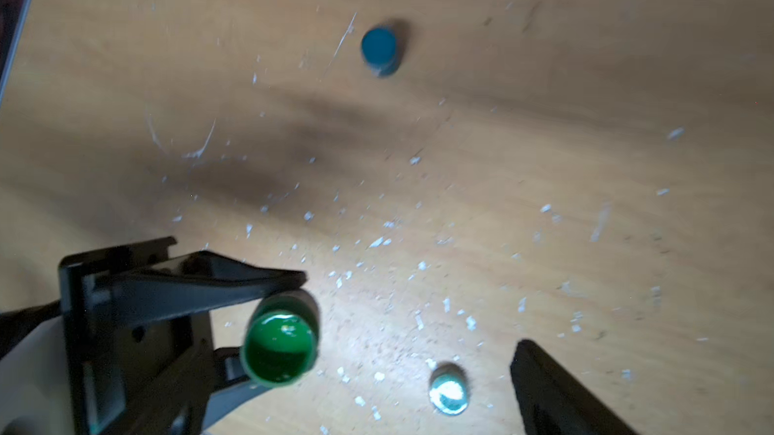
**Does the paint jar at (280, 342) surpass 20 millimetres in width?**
Yep

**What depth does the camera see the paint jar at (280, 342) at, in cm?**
13.7 centimetres

